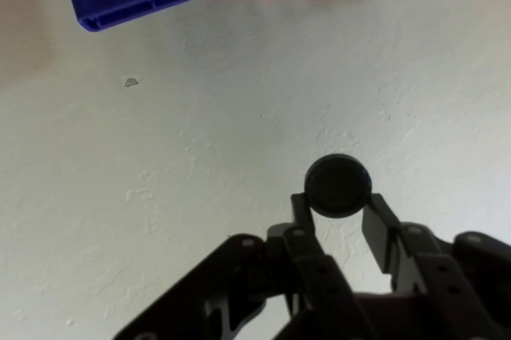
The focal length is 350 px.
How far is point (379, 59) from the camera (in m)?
0.367
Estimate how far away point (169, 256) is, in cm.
33.8
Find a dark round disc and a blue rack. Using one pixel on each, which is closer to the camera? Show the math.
Dark round disc: at (337, 177), depth ≈ 16.9 cm
Blue rack: at (114, 14), depth ≈ 20.4 cm
Comparison: 16.9 < 20.4
Closer: dark round disc
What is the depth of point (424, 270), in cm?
9.7
